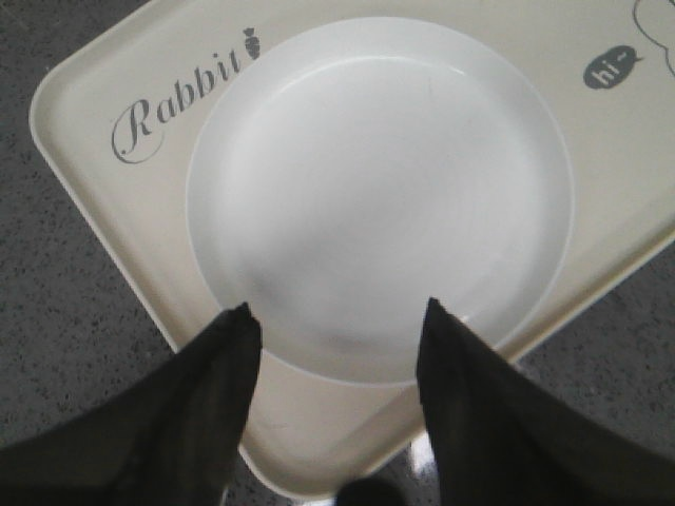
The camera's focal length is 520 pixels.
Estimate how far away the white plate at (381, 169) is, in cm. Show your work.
Physical size ≈ 18.4 cm
Edges: (201, 270), (556, 125)
Apparent size = sqrt((556 - 201)^2 + (270 - 125)^2) = 383 px
Distance from the camera = focal length * physical size / apparent size = 520 * 18.4 / 383 = 25.0 cm
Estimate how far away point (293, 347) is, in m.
0.24
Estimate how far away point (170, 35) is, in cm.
28.9
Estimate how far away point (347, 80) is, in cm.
27.4
